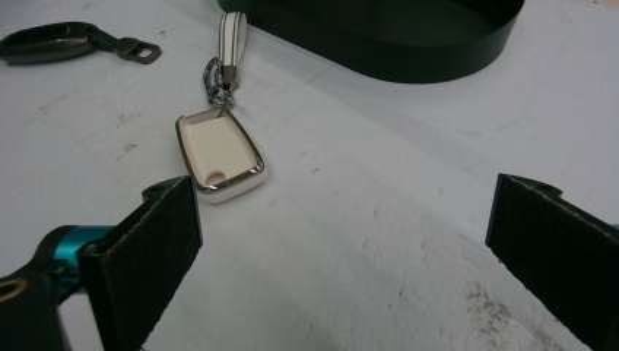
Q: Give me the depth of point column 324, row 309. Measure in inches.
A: 5.6in.
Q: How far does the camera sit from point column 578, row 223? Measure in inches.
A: 2.6in.
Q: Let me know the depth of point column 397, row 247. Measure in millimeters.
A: 156mm.
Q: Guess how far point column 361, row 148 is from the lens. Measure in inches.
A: 7.6in.
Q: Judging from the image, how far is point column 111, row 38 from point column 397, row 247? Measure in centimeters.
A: 29.5cm.
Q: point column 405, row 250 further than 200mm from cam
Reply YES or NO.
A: NO.
